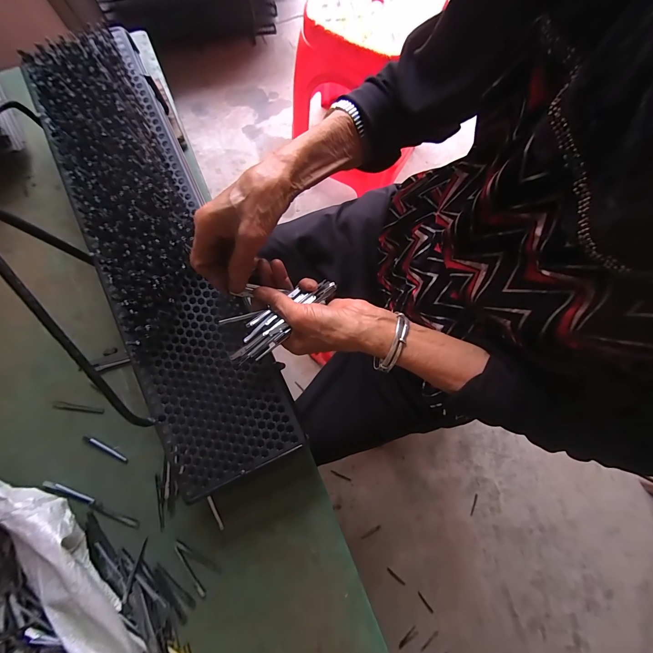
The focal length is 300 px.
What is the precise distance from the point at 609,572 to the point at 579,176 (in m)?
1.357

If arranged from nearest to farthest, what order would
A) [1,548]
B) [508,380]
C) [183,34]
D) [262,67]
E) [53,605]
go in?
[508,380], [53,605], [1,548], [183,34], [262,67]

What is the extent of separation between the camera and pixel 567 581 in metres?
0.918

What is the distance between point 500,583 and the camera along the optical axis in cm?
92.4

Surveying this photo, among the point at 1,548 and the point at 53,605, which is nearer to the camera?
the point at 53,605

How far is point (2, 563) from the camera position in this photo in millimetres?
348

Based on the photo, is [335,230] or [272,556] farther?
[335,230]

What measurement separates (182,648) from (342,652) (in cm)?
18.5

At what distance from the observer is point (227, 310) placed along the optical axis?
1.156 ft

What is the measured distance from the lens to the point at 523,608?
876mm

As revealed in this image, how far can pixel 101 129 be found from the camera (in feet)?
1.184

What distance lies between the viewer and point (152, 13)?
1047mm

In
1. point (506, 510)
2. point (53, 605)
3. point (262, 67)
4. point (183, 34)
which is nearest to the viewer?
point (53, 605)

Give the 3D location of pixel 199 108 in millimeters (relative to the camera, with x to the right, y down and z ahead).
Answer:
(-500, -860, 1188)

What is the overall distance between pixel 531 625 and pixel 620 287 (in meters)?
1.248

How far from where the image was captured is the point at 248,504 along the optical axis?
0.378 m

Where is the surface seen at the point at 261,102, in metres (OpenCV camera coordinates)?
(-0.262, -0.900, 1.209)

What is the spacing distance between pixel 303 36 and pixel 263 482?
0.971 metres

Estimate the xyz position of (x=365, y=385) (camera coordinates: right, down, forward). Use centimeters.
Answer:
(6.8, 10.2, 52.3)

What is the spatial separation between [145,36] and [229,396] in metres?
0.610

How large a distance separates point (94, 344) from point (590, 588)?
4.791 feet

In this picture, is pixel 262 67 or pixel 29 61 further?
pixel 262 67

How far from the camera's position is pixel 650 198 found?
143 millimetres
